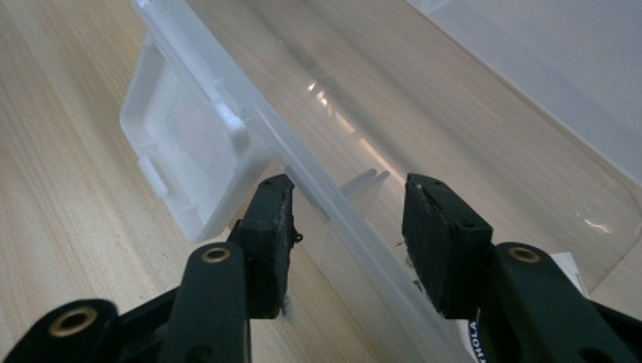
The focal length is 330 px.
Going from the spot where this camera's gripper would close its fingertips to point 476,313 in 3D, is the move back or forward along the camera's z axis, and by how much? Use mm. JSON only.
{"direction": "back", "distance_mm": 35}

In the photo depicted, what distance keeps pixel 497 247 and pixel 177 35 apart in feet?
0.318

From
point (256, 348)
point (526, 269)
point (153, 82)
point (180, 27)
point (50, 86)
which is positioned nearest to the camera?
point (526, 269)

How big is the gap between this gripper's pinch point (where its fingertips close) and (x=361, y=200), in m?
0.074

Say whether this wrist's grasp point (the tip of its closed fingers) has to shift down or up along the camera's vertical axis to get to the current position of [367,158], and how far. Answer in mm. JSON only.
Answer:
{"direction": "up", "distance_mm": 20}

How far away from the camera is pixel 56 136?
0.190 m

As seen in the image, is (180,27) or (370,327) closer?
(180,27)

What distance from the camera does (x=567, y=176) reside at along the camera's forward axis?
0.652 feet

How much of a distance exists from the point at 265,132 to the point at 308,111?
128mm

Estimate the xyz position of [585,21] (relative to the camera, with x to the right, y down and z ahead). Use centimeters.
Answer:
(21.1, -12.7, 26.1)

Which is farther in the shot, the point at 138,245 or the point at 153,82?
the point at 138,245

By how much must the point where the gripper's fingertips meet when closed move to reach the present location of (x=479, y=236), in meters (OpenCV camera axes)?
(0.025, 0.005, -0.042)

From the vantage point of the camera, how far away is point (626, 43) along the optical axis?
252 mm

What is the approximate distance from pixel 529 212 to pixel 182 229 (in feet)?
0.599

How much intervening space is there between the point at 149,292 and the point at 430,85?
0.209 meters

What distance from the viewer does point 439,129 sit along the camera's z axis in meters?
0.209

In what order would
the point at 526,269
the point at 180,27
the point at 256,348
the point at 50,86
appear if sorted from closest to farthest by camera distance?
1. the point at 526,269
2. the point at 180,27
3. the point at 256,348
4. the point at 50,86

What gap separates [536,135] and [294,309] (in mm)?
185

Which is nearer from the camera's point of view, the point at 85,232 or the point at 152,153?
the point at 152,153

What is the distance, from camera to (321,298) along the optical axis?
0.533ft

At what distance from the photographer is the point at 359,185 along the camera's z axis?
0.189 metres

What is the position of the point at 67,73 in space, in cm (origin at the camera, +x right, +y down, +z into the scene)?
(-16.3, -7.0, 21.1)

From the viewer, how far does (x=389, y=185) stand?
0.623 feet

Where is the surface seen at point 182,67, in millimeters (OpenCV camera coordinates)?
(-37, -31, 88)

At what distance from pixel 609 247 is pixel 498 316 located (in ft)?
0.558

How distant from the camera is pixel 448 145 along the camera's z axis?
20.3cm

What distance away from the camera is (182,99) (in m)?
0.114
